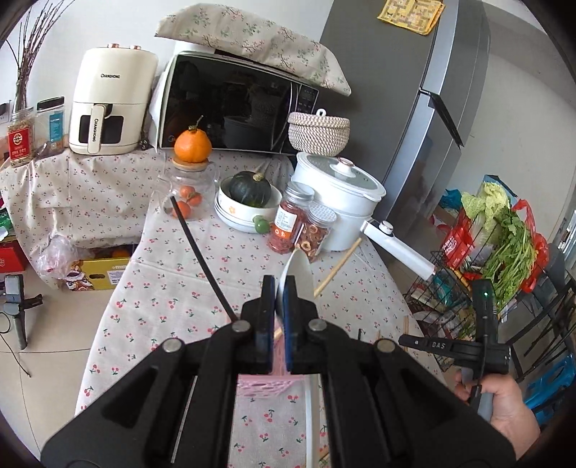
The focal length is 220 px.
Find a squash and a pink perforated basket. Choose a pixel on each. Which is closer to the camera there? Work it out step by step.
Squash: at (248, 187), depth ≈ 47.5 cm
Pink perforated basket: at (277, 382), depth ≈ 18.0 cm
Comparison: 18.0 < 47.5
Closer to the camera: pink perforated basket
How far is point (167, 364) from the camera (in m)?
0.05
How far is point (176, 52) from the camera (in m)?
0.36
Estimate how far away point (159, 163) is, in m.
0.52
